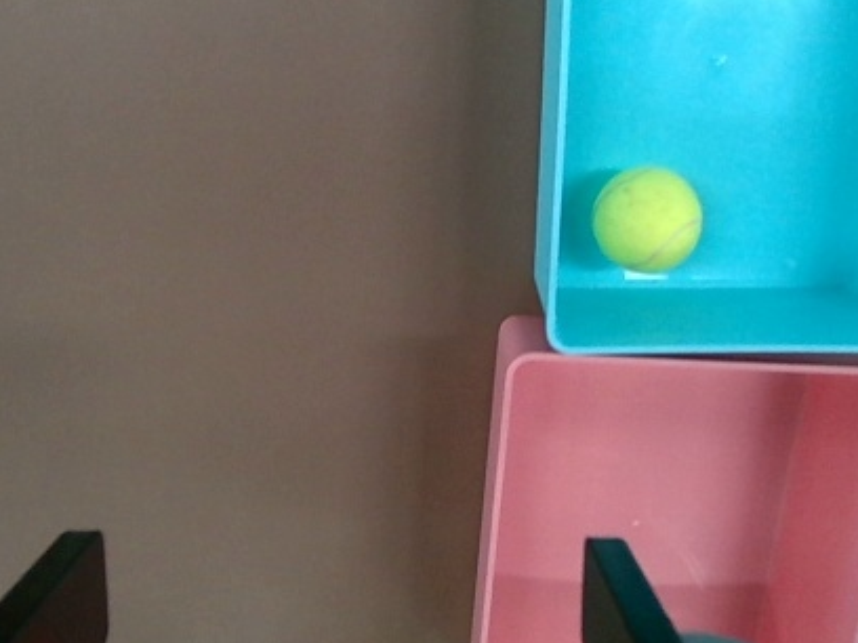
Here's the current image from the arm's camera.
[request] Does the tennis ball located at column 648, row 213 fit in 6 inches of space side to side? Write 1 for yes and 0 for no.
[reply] 1
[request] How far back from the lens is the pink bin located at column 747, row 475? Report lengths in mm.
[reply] 588 millimetres
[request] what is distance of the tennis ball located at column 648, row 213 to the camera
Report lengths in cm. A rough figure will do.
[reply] 48 centimetres
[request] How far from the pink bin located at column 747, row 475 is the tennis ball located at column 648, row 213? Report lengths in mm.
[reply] 237 millimetres
